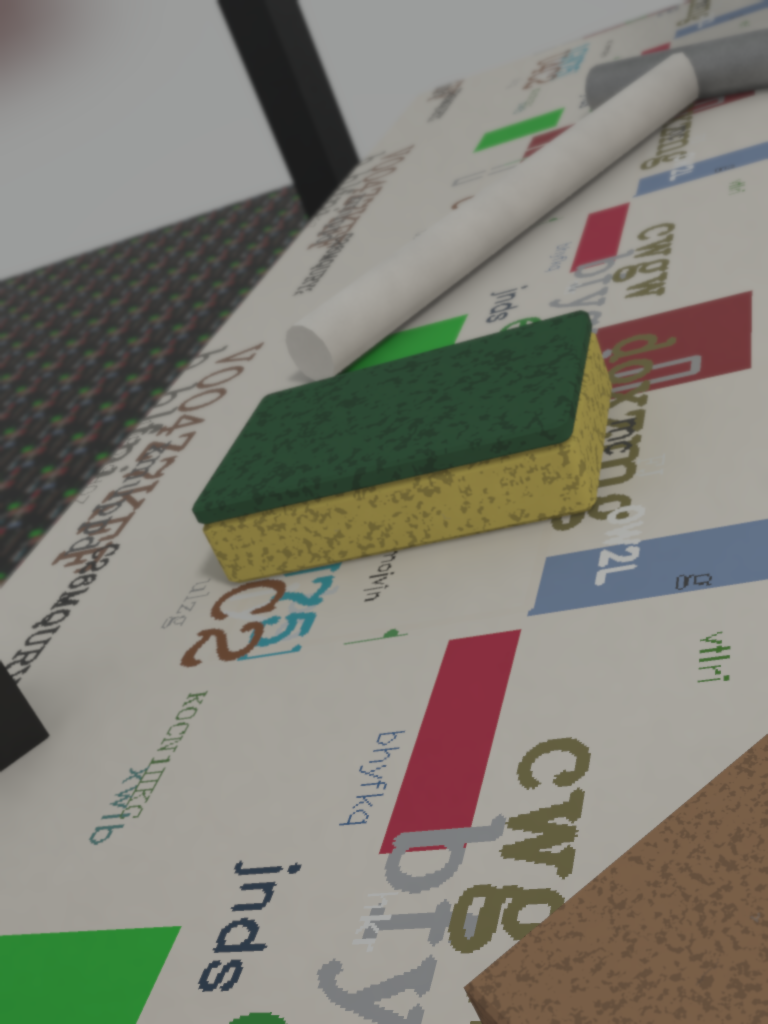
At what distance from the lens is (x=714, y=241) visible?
1.453ft

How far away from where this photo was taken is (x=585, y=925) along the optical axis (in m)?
0.14

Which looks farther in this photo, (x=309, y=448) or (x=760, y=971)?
(x=309, y=448)

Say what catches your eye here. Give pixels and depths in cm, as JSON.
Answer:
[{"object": "sponge", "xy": [414, 452], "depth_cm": 31.8}]

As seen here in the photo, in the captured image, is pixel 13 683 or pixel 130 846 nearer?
pixel 130 846

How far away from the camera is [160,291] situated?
4295mm

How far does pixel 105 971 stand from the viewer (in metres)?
0.24

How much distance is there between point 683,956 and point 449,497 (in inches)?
7.57

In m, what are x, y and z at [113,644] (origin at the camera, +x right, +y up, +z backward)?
(-0.078, -0.038, -0.351)

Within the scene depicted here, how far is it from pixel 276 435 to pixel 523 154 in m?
0.35

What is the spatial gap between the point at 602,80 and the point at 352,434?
37.6 cm

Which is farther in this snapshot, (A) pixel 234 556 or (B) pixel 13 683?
(A) pixel 234 556

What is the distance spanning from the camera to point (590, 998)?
0.14 meters

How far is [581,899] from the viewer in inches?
5.84

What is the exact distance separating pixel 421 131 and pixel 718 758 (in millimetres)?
653

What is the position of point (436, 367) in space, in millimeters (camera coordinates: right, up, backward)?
(16, 43, -363)

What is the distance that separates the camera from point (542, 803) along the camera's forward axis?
0.23 metres

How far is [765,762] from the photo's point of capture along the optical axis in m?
0.16
